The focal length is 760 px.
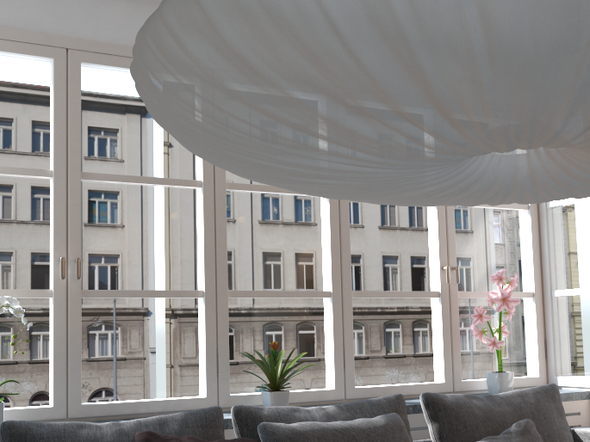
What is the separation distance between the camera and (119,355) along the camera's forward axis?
5533cm

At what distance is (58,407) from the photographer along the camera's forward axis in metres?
3.24

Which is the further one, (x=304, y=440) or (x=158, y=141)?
(x=158, y=141)

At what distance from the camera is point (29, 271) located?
184 ft

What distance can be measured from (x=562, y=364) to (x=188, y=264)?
31.1 metres

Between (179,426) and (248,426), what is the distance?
0.94 feet

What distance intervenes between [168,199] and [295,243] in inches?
382

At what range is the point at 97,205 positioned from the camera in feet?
188

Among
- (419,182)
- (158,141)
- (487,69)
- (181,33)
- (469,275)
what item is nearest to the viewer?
(487,69)

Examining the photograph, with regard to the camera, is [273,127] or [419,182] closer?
[273,127]

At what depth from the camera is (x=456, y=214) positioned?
5300 centimetres

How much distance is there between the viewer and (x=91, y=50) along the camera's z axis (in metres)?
3.54

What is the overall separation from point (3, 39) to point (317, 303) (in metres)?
50.3

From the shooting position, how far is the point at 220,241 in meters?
3.68

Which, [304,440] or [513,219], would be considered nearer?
[304,440]

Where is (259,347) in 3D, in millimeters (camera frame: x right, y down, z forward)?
(-2476, 8913, 52979)

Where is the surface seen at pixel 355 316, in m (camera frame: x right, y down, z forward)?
(4.20, 6.63, 52.64)

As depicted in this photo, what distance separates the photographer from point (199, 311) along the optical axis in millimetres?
36576

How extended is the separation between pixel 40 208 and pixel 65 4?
5616 centimetres

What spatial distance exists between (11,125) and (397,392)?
57901mm

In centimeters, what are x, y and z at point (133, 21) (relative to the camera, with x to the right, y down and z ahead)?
(-76, -94, 366)

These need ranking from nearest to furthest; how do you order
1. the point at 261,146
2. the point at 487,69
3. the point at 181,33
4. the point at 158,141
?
the point at 487,69 → the point at 181,33 → the point at 261,146 → the point at 158,141

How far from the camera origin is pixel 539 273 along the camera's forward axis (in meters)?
4.54
